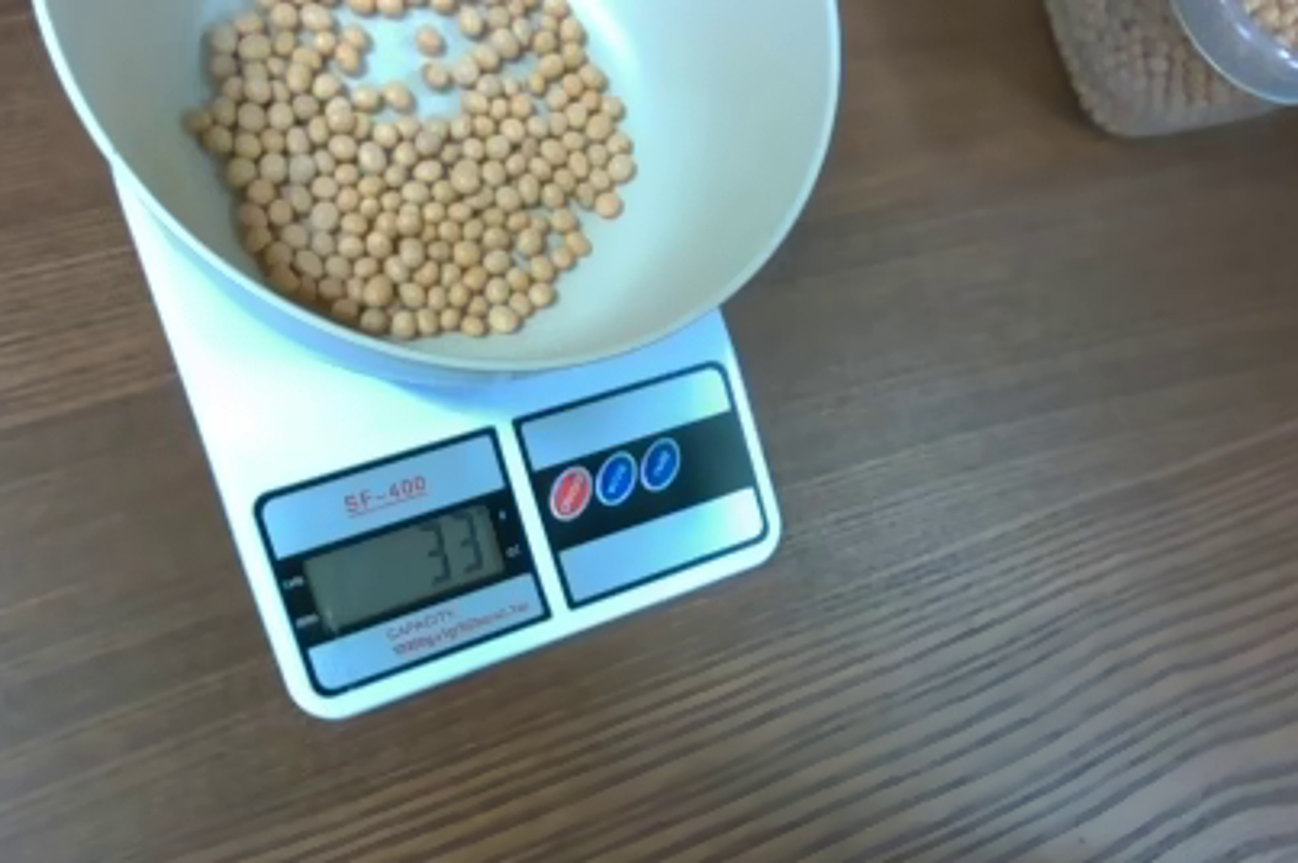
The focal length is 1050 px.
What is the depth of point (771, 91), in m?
0.25
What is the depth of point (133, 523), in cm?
28.0
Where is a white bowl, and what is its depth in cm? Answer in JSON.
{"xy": [726, 59], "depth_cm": 26.6}
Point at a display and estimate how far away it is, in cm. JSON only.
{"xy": [417, 561], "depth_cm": 28.2}
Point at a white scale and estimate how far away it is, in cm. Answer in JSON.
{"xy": [468, 520], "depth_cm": 28.6}
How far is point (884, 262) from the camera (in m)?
0.35
